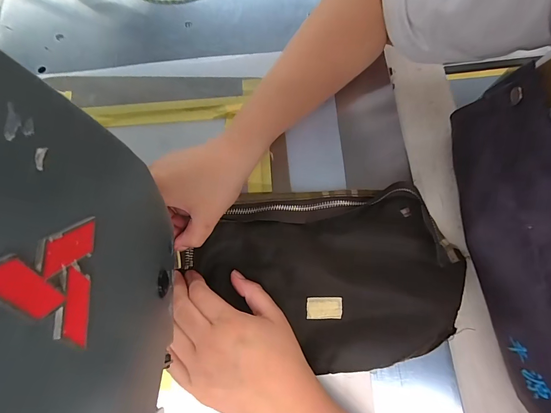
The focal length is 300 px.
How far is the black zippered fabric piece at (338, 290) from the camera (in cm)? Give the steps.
Edges: (178, 270), (450, 244)
True size ≈ 24.3 cm
Apparent size = √((450 − 178)² + (270 − 244)²) = 273 px
Distance = focal length × true size / apparent size = 300 × 24.3 / 273 = 26.7 cm
